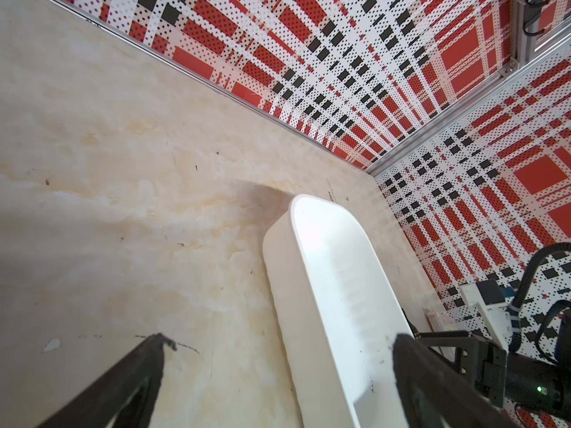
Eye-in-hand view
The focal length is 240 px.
> Need depth of the spot at pixel <423, 24> from the camera. Answer in inches. Answer in JSON.
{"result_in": 18.3}
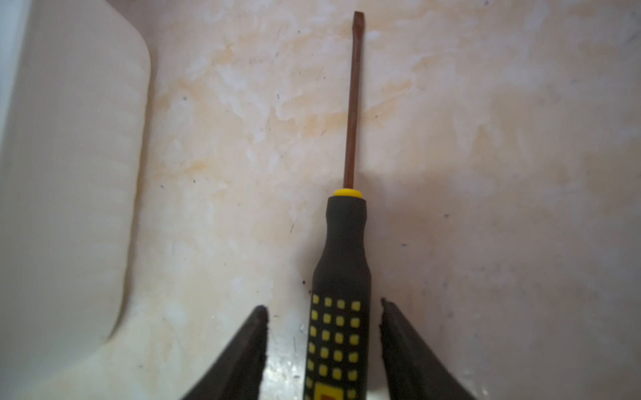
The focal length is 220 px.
> Need depth of the spot at pixel <314, 119> from the camera. Answer in inches. Answer in JSON.
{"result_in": 5.0}
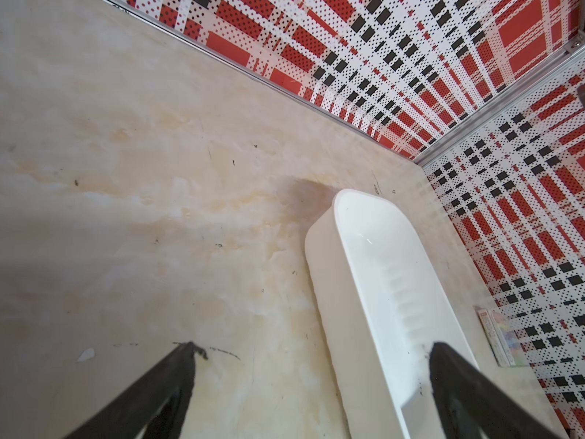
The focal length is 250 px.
> Need depth of the spot at pixel <282, 408> from the camera. Answer in inches. Answer in JSON.
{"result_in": 7.3}
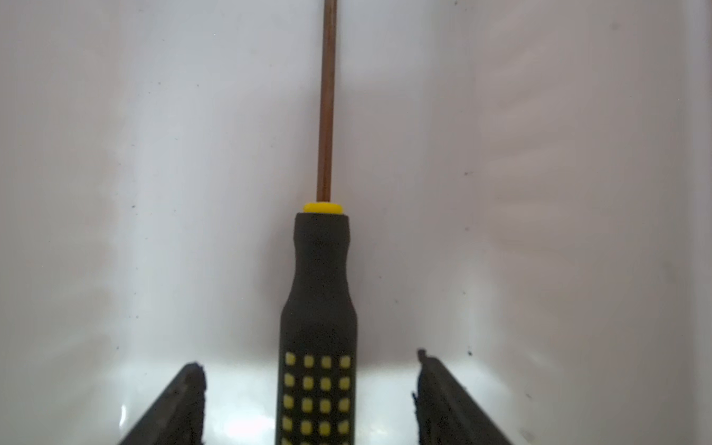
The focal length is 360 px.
> Need depth of the spot at pixel <376, 193> from the camera. Answer in inches. Answer in JSON.
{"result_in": 5.1}
